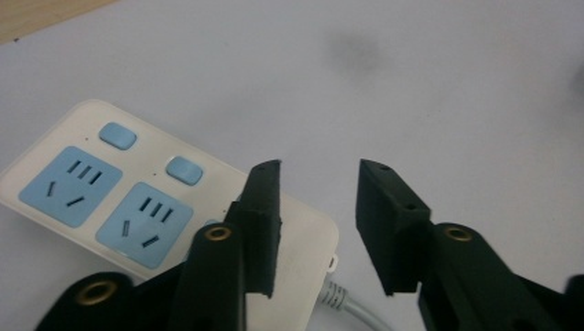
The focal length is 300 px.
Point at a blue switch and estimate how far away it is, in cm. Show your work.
Pixel: (116, 134)
Edge pixels: (102, 128), (132, 143)
Apparent span = √((132 - 102)² + (143 - 128)²) = 34 px
Actual span ≈ 1.9 cm
Depth = focal length · actual span / apparent span = 300 · 1.9 / 34 = 16.8 cm
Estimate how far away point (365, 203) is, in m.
0.09
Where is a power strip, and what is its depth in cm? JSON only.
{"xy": [110, 182], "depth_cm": 15.2}
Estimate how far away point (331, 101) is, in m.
0.24
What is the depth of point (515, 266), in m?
0.21
